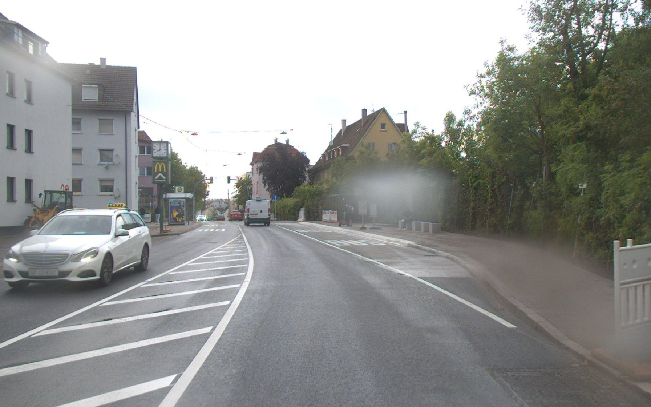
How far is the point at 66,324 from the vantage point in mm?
7890

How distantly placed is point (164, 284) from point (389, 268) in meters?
5.79

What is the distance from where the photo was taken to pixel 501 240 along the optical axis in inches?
903

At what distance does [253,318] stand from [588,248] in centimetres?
886

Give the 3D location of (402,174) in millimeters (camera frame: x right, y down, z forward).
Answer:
(5739, -2052, 43479)

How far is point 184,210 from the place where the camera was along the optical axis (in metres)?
50.4

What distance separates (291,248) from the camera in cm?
2205

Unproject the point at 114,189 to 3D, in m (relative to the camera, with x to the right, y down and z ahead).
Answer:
(-19.18, -1.17, 53.80)

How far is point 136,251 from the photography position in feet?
45.2

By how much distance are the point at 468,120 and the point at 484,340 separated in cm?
2451

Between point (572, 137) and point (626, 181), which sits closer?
point (626, 181)

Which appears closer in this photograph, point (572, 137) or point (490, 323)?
point (490, 323)

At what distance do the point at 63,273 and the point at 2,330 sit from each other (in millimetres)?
4384

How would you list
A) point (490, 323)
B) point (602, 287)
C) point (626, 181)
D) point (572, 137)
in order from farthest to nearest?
point (572, 137)
point (626, 181)
point (602, 287)
point (490, 323)

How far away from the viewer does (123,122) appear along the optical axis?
54041 mm

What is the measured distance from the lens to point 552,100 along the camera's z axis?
19.2 m

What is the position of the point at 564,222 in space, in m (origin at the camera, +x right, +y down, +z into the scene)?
(6.96, 0.53, 16.91)

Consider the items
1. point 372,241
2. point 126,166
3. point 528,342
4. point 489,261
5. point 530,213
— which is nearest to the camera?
point 528,342

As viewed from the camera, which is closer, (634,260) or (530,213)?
(634,260)

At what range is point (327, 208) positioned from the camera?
6459cm

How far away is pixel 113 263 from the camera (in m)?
12.2

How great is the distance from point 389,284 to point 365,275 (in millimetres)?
1557

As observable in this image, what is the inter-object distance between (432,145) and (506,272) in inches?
890
